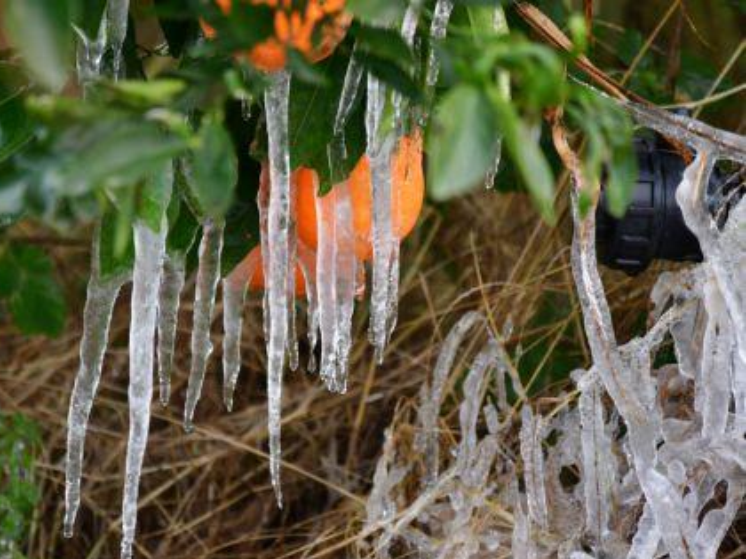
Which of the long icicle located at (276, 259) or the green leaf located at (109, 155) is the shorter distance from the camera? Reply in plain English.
Out of the long icicle located at (276, 259) and the green leaf located at (109, 155), closest to the camera is the green leaf.
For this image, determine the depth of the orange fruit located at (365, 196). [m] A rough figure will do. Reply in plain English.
The range from the camera to the orange fruit located at (365, 196) is 1.3 m.
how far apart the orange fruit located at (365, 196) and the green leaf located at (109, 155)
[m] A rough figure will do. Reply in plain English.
The Euclidean distance from the orange fruit located at (365, 196) to the green leaf located at (109, 155) measures 0.4 m.
